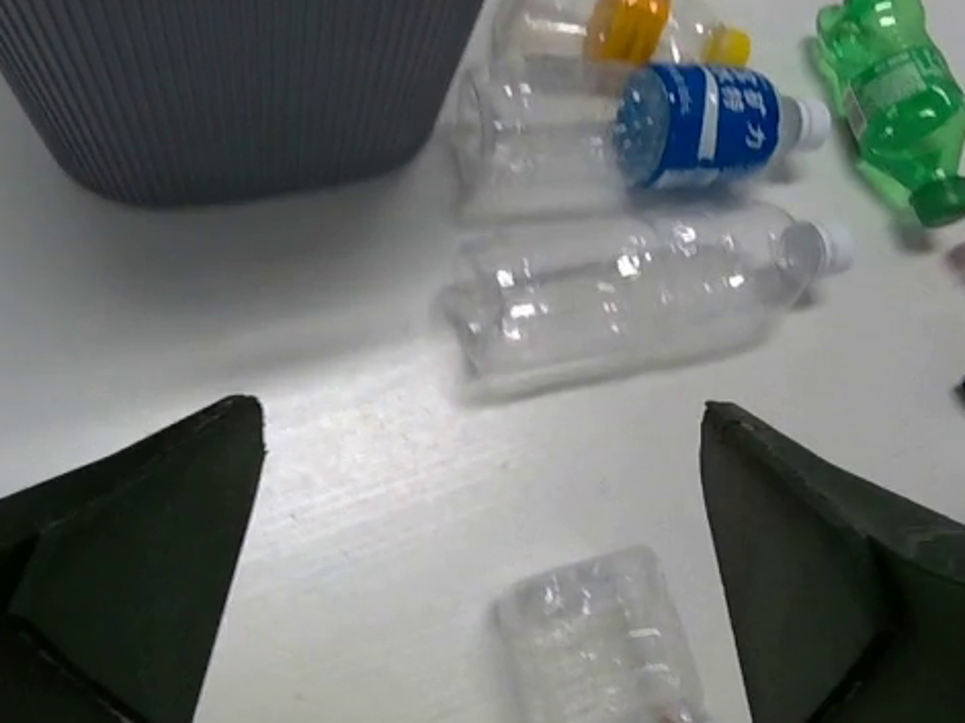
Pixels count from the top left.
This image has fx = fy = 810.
Query: Moving forward 0.68 m along where it's aimed, does the hand stay short of the green bottle at (898, 97)? Return a boolean.
Result: False
Query: Tell me the along-axis distance from the gripper's tips to the white cap at (816, 117). (Unit: metres) Answer in a sentence.
Result: For the fingertips to be even with the white cap at (816, 117), the arm must advance 0.293 m.
Query: Say whether the arm needs to shift left or right to align with the green bottle at (898, 97). Answer in a sentence.
Result: With respect to the fingers, the green bottle at (898, 97) is located on the right.
Query: In this picture, the white cap at (816, 117) is left of the gripper or right? Answer in a sentence.
Result: The side of the gripper that the white cap at (816, 117) is on is the right.
